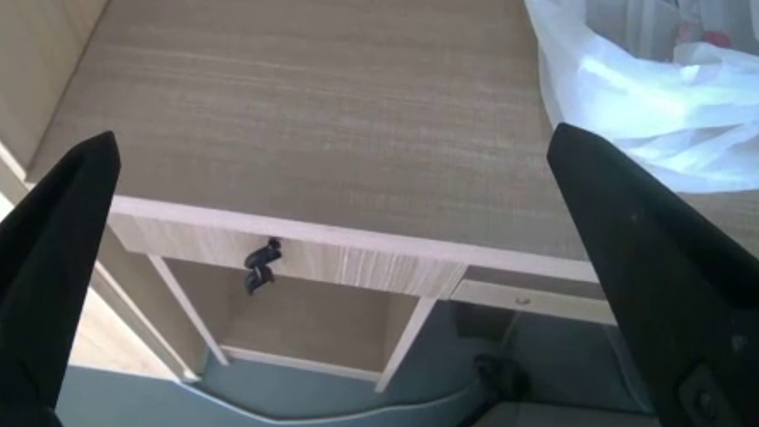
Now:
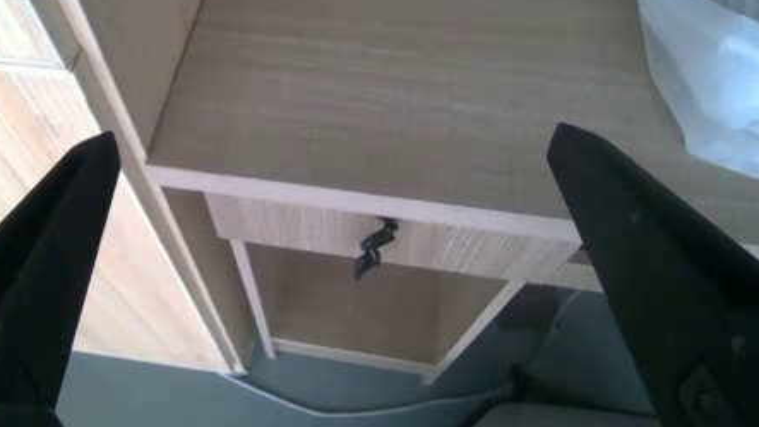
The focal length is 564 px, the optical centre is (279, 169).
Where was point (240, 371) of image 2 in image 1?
[192, 378]
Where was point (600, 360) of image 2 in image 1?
[554, 369]
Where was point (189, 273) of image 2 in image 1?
[105, 285]
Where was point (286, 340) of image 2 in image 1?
[236, 348]
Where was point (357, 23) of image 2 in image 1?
[254, 37]
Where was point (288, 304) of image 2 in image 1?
[237, 313]
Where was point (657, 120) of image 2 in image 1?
[543, 137]
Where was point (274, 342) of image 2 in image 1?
[224, 349]
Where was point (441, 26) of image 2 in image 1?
[338, 40]
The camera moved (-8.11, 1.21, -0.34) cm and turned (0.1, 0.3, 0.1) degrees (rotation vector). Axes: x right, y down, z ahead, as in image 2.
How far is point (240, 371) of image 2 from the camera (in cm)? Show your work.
Match in image 1: (192, 378)
Lens distortion: small
Without the rotation = (192, 378) rotated by (-0.1, -0.3, -0.1) degrees = (189, 379)
Disparity in x = 189 - 240 = -51 px
Pixels from centre = 189 - 279 = -90 px
Depth = (focal length * move right - pixels from centre * move ahead) / disparity = (564 * (-8.11) - (-90) * (-0.34)) / (-51) = (-4574.04 - 30.6) / (-51) = -4604.64 / (-51) = 90.3 cm
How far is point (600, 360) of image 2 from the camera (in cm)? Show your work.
Match in image 1: (554, 369)
Lens distortion: small
Without the rotation = (554, 369) rotated by (-0.1, -0.3, -0.1) degrees = (551, 369)
Disparity in x = 551 - 600 = -49 px
Pixels from centre = 551 - 279 = 272 px
Depth = (focal length * move right - pixels from centre * move ahead) / disparity = (564 * (-8.11) - 272 * (-0.34)) / (-49) = (-4574.04 - (-92.48)) / (-49) = -4481.56 / (-49) = 91.5 cm
